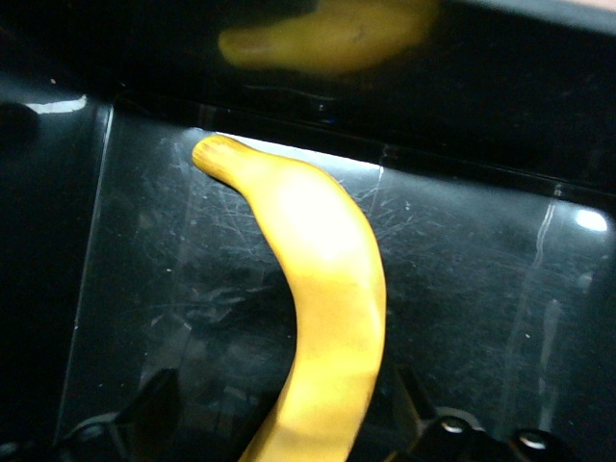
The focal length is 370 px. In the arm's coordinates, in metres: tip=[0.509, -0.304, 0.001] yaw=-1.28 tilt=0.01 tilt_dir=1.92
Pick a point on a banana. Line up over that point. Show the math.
Banana: at (327, 278)
Going straight down, the gripper lands at: (287, 376)
Gap right in the image ≈ 0.017 m
Gap up in the image ≈ 0.048 m
Image right, in the arm's axes = (cos(yaw), sin(yaw)) = (cos(-1.28), sin(-1.28)) = (0.287, -0.958)
Image up, in the arm's axes = (-sin(yaw), cos(yaw)) = (0.958, 0.287)
Move = gap right · image right + gap up · image up = 0.017 · (0.287, -0.958) + 0.048 · (0.958, 0.287) = (0.051, -0.003) m
Target = tip + move = (0.509, -0.304) + (0.051, -0.003) = (0.560, -0.307) m
Distance to move = √(0.051² + (-0.003)²) = 0.051 m
Lined up before moving (within 0.02 m)? 0.051 ≥ 0.02, so no
